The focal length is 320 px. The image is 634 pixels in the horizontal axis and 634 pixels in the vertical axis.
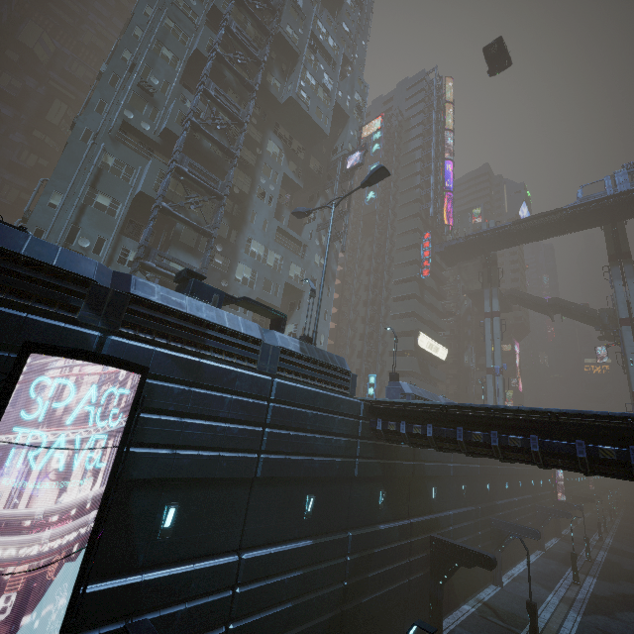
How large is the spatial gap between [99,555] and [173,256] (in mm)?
19146

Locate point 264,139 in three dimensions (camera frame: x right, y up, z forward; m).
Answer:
(-5.49, 18.77, 33.47)

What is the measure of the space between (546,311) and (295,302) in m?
49.1

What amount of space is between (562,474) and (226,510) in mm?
69384

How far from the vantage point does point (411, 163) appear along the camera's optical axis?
5922 cm

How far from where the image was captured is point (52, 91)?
1871 inches

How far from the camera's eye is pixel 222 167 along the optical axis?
27328mm

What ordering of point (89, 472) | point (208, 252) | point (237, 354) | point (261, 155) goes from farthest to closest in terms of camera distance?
point (261, 155) > point (208, 252) > point (237, 354) > point (89, 472)

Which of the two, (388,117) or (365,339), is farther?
(388,117)

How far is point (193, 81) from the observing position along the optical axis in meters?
29.8

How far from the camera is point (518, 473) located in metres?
36.4

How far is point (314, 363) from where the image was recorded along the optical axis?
15.1m

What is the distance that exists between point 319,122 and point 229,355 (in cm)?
3366

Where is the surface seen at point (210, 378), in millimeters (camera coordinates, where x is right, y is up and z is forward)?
(-3575, -2078, 10641)

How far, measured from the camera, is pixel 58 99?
1838 inches

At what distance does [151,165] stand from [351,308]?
120 ft

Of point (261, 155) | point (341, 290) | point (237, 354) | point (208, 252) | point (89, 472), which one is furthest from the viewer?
point (341, 290)

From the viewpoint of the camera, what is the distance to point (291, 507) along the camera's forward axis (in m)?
12.7

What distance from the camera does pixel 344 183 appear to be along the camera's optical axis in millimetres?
43219

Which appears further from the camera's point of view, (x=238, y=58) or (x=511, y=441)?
(x=238, y=58)

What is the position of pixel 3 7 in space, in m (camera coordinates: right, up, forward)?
(-42.10, 41.56, 42.56)

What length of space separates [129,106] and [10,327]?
24.0m

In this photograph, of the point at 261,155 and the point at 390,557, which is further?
the point at 261,155
